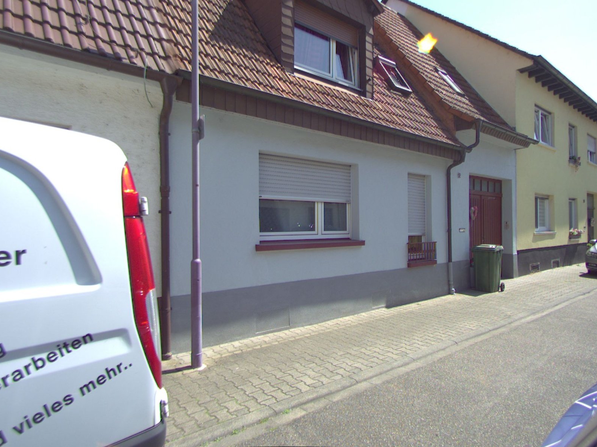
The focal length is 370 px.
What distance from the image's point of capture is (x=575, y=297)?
26.8 ft

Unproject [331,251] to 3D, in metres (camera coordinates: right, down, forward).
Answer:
(0.55, 0.45, 6.16)

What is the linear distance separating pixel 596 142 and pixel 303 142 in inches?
698

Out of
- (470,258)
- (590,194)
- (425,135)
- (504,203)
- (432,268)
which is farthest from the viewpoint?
(590,194)

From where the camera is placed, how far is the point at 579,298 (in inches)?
316

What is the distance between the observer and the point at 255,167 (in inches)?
208

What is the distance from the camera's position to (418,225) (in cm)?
806

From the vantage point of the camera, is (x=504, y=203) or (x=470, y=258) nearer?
(x=470, y=258)

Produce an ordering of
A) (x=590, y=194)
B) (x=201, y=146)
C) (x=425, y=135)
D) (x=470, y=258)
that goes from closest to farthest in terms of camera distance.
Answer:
(x=201, y=146) < (x=425, y=135) < (x=470, y=258) < (x=590, y=194)

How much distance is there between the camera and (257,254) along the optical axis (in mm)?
5254

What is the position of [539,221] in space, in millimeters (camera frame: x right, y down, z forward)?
(8223, -83, 12861)

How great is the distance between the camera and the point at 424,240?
829cm

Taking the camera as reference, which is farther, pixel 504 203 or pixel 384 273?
pixel 504 203

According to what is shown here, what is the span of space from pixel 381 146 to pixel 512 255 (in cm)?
656

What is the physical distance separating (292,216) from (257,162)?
1317 mm

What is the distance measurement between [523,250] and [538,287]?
225 centimetres

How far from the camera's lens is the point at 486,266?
8.83 m

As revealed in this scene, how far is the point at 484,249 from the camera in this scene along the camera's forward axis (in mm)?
8802

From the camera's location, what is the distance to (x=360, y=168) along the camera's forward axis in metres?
6.68

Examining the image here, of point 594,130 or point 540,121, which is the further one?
point 594,130

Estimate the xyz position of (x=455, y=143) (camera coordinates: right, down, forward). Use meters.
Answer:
(3.32, -1.64, 7.91)

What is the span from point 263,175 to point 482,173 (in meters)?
6.90

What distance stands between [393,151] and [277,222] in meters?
2.96
